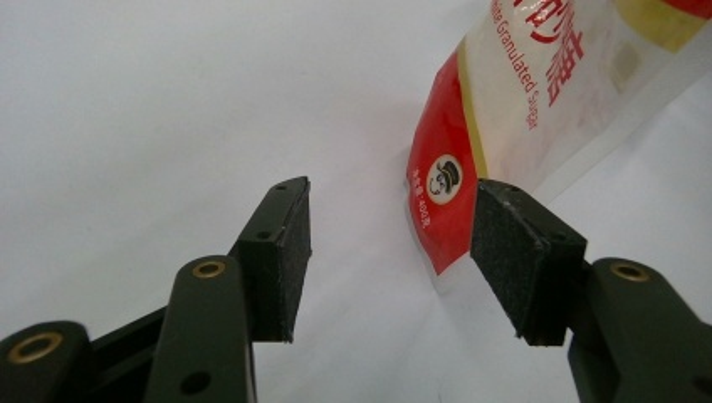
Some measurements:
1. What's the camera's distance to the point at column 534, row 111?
Looks like 122 millimetres.
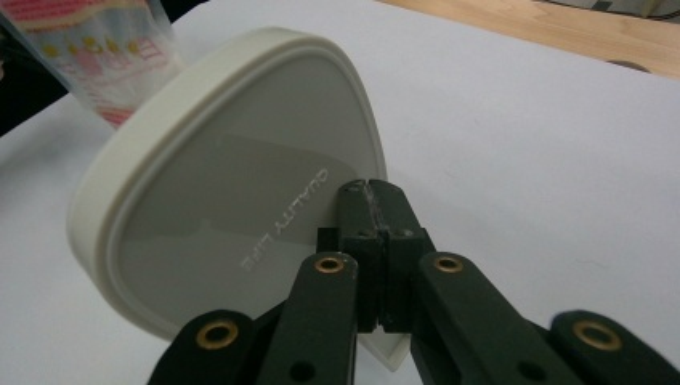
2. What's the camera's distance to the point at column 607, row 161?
Looks like 225 millimetres.
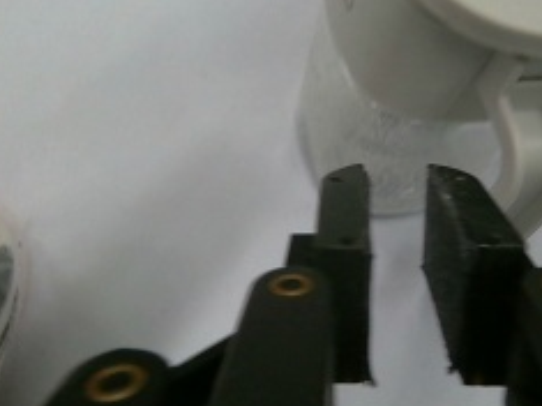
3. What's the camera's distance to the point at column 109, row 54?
Looks like 228 millimetres.
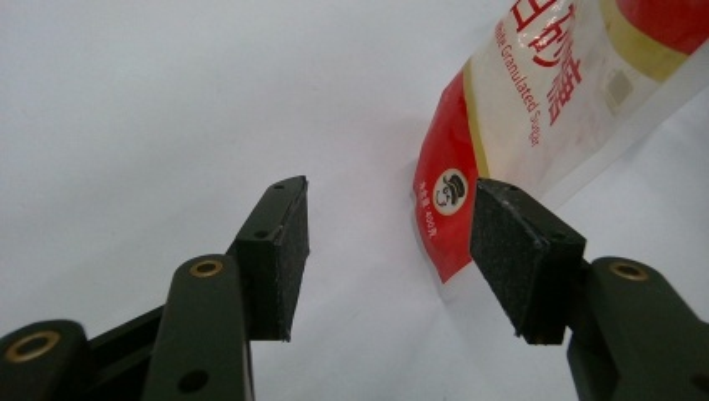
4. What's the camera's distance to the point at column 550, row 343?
Looks like 78 millimetres.
